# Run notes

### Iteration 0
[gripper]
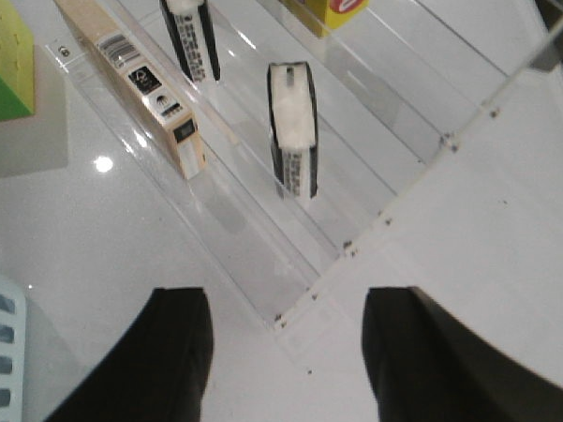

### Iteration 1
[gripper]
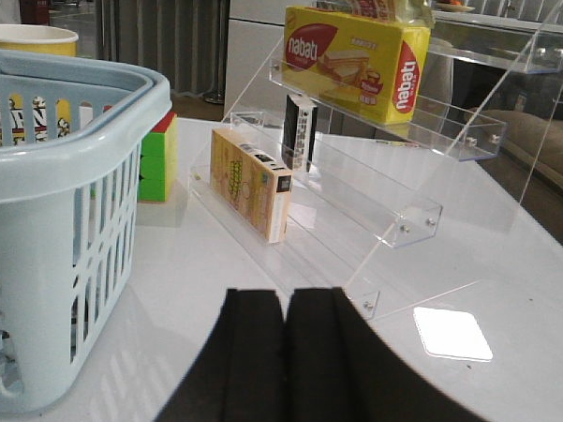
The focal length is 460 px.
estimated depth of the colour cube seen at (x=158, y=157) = 0.537m
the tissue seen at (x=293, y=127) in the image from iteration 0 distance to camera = 0.246m
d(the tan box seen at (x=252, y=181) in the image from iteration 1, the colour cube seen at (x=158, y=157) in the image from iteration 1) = 0.119m
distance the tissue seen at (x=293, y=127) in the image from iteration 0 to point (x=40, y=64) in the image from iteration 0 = 0.312m
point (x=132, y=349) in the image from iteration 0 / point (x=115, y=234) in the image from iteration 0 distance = 0.307m
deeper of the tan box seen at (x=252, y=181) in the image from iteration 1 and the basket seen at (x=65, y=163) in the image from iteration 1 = The tan box
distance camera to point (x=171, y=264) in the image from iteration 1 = 0.459m
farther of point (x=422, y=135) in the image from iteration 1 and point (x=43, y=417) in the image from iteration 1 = Point (x=422, y=135) in the image from iteration 1
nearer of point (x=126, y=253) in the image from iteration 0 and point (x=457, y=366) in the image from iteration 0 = Point (x=457, y=366) in the image from iteration 0
